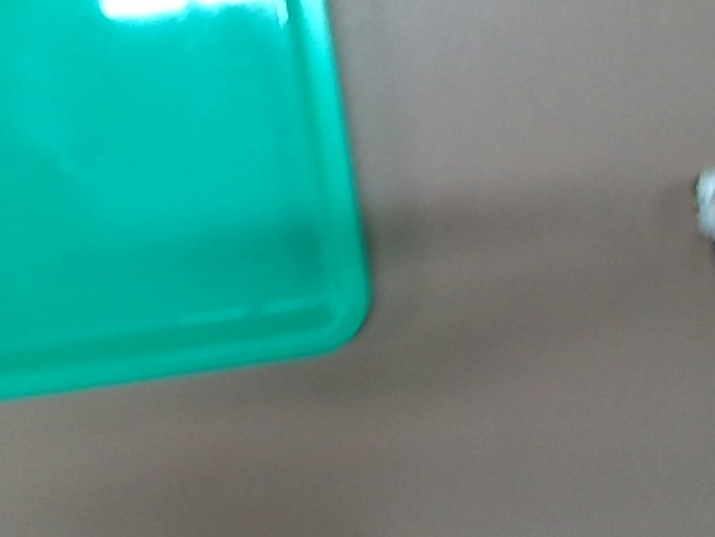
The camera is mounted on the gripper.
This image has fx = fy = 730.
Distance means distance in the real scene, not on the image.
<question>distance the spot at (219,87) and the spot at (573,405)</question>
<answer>About 12.0 inches.</answer>
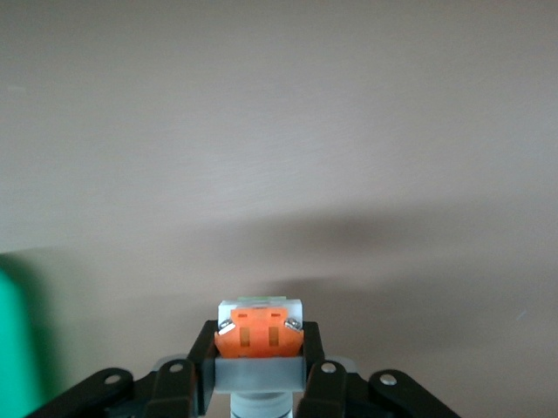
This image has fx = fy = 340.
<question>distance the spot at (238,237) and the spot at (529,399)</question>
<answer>About 9.4 inches.</answer>
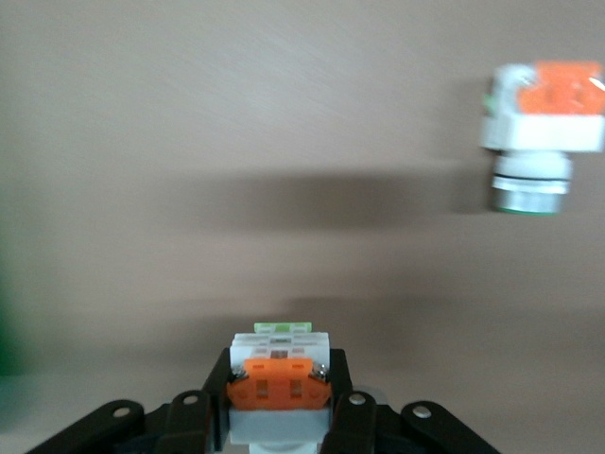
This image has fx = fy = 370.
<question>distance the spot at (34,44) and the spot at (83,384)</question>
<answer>About 7.4 inches.</answer>
